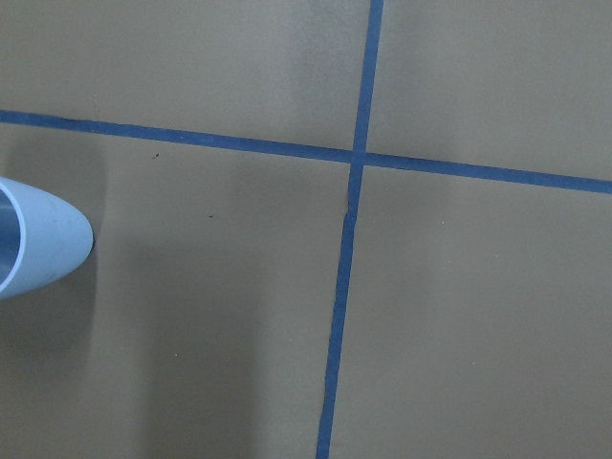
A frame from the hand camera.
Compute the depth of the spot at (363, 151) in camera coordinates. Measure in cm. 35.1
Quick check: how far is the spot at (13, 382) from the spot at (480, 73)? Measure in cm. 44.5
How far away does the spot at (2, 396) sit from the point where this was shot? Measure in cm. 34.8
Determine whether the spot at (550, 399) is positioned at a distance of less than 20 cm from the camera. No.
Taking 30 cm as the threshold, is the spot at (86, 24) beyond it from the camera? Yes.
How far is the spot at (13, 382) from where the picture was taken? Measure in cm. 34.8
